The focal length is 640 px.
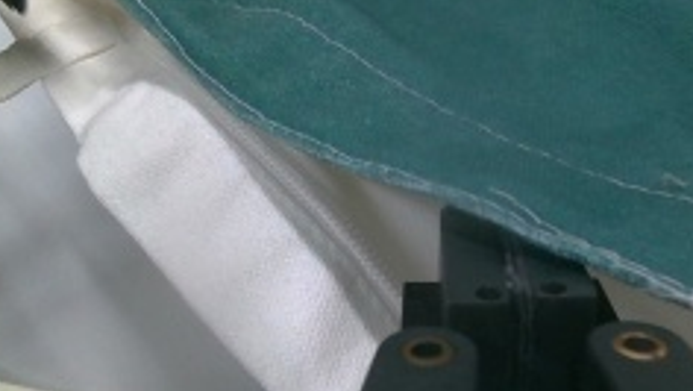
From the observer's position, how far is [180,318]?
0.752 ft

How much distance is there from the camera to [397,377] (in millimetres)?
66

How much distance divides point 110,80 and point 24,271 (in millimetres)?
102

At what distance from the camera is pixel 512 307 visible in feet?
0.261

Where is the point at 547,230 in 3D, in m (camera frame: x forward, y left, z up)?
(0.092, -0.030, -0.005)

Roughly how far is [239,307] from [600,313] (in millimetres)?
76

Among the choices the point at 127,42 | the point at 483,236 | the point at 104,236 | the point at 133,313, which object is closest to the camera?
the point at 483,236

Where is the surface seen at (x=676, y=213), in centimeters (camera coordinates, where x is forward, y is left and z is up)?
(9.4, -5.2, -0.3)

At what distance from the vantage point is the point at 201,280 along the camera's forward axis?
0.138m

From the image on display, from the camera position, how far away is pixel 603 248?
0.089 meters

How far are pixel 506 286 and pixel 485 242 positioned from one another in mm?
13

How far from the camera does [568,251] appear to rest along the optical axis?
8.8cm

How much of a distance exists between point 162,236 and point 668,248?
0.102 meters

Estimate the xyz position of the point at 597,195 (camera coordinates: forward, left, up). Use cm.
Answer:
(10.2, -4.2, 0.0)

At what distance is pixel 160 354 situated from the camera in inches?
8.71

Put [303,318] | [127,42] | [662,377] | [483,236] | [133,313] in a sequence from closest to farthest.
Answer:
[662,377] → [483,236] → [303,318] → [127,42] → [133,313]

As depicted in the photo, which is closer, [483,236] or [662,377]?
[662,377]

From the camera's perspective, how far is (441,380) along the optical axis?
0.214ft

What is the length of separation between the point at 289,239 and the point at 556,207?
5.7 cm

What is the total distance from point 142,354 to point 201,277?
3.91 inches

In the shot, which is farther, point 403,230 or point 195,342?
point 195,342

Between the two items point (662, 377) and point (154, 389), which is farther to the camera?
point (154, 389)

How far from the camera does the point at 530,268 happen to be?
0.282 ft
